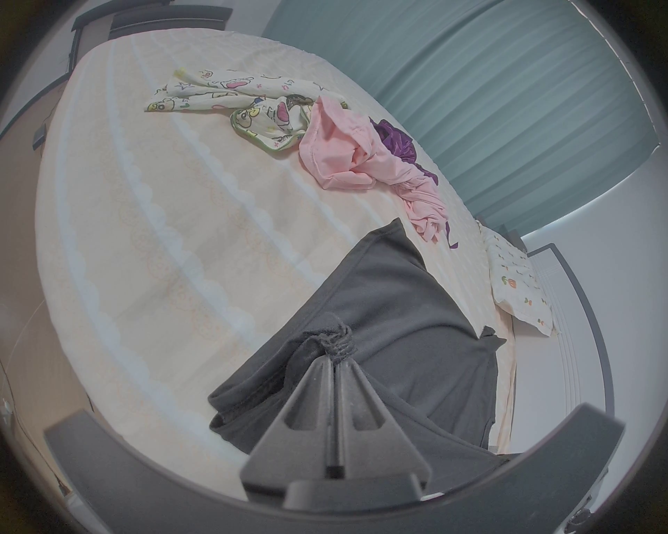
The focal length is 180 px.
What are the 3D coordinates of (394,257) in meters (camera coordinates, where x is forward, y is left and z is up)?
(0.236, -0.082, 0.013)

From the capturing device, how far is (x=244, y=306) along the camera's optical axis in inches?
5.05

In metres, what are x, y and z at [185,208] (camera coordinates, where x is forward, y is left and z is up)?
(0.124, 0.126, 0.051)

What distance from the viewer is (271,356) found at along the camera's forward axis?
11.2 centimetres

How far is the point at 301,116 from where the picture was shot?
0.684ft

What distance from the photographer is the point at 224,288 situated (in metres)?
0.124

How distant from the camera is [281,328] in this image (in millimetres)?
136

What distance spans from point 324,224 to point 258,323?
0.128 m

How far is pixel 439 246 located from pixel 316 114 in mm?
369

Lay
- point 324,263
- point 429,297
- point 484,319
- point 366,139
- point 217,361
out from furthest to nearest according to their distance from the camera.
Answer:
1. point 484,319
2. point 429,297
3. point 366,139
4. point 324,263
5. point 217,361

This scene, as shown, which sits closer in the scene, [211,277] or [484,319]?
[211,277]

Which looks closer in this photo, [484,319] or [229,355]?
[229,355]

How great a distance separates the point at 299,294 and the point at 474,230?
1.012 m

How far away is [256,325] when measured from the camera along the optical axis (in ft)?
0.420

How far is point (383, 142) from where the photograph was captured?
0.977 ft

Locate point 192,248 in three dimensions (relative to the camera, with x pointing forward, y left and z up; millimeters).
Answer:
(119, 110, 15)

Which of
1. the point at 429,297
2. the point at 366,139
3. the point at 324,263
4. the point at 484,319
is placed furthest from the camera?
the point at 484,319

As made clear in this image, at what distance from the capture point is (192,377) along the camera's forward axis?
0.292 ft

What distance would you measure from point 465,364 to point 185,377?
41.2cm

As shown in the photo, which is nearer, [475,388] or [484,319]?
[475,388]

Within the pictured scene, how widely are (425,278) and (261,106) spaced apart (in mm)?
331

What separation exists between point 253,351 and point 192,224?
0.371 feet

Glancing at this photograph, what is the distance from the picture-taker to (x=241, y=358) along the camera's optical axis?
0.112 meters
